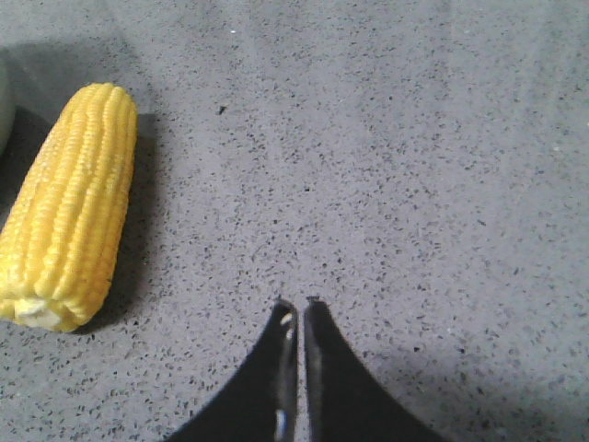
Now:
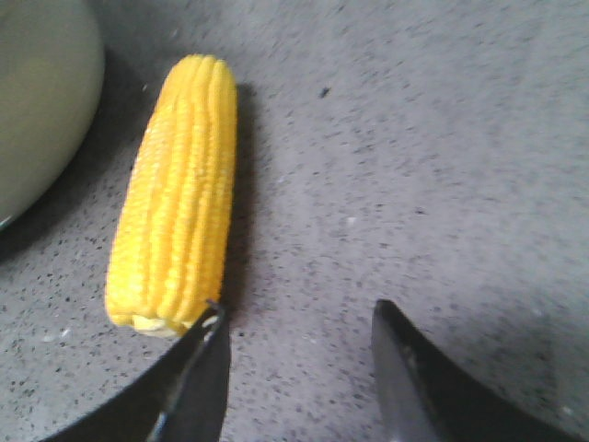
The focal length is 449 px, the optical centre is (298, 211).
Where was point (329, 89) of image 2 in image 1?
[225, 107]
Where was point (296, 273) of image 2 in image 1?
[193, 258]
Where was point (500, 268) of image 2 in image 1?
[382, 225]
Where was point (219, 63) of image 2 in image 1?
[119, 88]
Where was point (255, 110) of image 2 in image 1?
[158, 132]
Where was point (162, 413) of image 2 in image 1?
on the gripper
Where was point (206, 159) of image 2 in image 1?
[96, 158]
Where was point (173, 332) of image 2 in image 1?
[57, 319]
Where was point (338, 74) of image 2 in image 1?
[234, 95]
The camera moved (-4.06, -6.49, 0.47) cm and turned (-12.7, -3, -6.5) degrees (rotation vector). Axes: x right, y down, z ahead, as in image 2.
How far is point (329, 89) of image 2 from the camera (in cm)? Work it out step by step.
Same point in image 1: (225, 107)
Lens distortion: small
Corrected for the turn = (225, 107) rotated by (12.7, 3, 6.5) degrees = (263, -11)
Parallax in y = -11 - 89 = -100 px
Pixels from centre = -11 - 211 = -222 px
Depth = (focal length * move down - pixels from centre * move ahead) / parallax = (449 * (-6.49) - (-222) * 0.47) / (-100) = (-2914.01 - (-104.34)) / (-100) = -2809.67 / (-100) = 28.1 cm
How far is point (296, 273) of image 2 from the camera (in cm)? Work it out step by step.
Same point in image 1: (193, 258)
Lens distortion: small
Corrected for the turn = (193, 258) rotated by (12.7, 3, 6.5) degrees = (218, 147)
Parallax in y = 147 - 273 = -126 px
Pixels from centre = 147 - 211 = -64 px
Depth = (focal length * move down - pixels from centre * move ahead) / parallax = (449 * (-6.49) - (-64) * 0.47) / (-126) = (-2914.01 - (-30.08)) / (-126) = -2883.93 / (-126) = 22.9 cm
